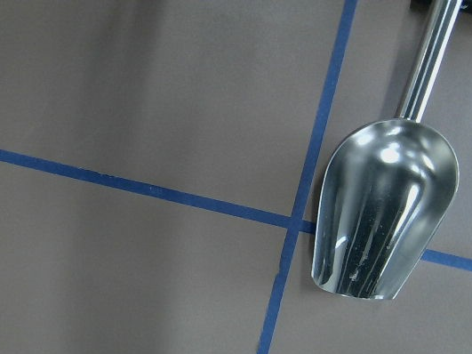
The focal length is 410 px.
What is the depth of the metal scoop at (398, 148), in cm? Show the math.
True span ≈ 8.5 cm
Edge pixels: (360, 128), (459, 181)
Apparent span = √((459 − 360)² + (181 − 128)²) = 112 px
Depth = focal length × true span ÷ apparent span = 410 × 8.5 ÷ 112 = 31.1 cm
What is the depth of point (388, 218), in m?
0.32
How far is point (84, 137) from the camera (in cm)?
34.8
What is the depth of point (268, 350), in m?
0.35
